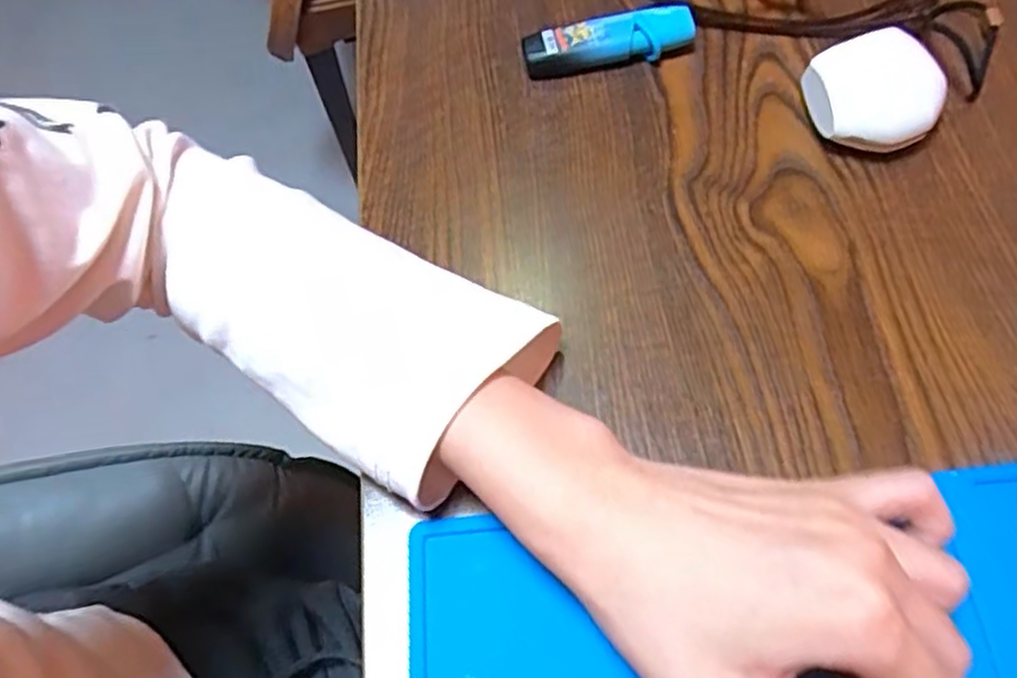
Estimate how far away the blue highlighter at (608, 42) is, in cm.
36.9
